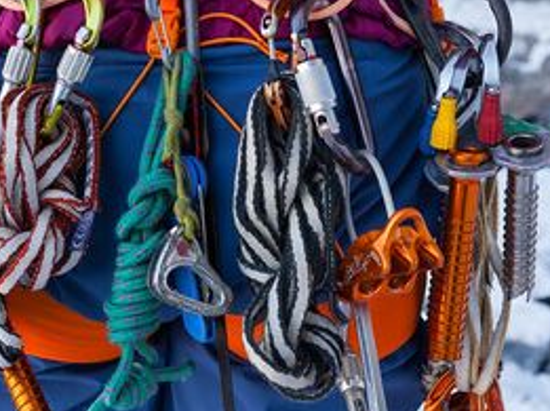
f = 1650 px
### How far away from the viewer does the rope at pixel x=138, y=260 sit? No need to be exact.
1.12 m

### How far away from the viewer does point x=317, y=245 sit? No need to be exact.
1.08 m

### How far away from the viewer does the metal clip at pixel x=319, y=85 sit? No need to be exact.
1.10 m

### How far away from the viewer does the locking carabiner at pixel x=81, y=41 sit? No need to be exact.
1.12 m

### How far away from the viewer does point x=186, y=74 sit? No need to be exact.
1.11 m

